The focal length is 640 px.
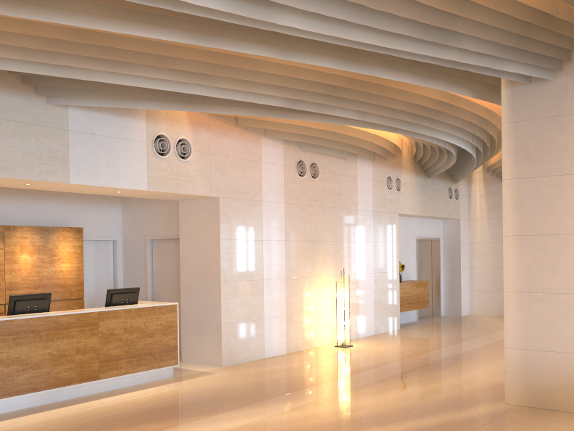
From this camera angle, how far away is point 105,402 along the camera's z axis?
7.46m

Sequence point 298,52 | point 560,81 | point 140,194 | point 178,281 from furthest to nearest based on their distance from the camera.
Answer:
1. point 178,281
2. point 140,194
3. point 560,81
4. point 298,52

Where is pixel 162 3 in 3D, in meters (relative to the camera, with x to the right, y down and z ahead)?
(-0.90, -1.52, 4.79)

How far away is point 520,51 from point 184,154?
16.2 ft

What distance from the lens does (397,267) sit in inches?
563

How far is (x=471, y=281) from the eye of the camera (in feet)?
57.4

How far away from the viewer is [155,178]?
889 centimetres

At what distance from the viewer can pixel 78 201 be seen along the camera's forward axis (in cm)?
1092

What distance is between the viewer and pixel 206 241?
10.0 m

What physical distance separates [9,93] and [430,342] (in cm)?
837

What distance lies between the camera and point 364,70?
6555 mm

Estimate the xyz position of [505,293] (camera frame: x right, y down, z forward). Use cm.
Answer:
(244, 87, 709)

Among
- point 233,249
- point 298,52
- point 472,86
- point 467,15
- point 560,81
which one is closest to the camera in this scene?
point 467,15

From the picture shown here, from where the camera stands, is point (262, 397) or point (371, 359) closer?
point (262, 397)

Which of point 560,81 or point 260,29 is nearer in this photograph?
point 260,29

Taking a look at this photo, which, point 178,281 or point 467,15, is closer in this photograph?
point 467,15

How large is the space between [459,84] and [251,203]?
13.8 feet

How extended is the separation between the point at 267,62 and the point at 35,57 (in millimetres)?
2431

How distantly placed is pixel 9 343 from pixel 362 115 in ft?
17.1

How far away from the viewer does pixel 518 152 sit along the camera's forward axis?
7.09 m

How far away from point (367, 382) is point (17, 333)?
4.34 m

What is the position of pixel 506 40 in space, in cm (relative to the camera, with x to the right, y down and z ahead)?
(209, -166, 622)

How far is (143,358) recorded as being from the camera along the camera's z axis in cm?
853
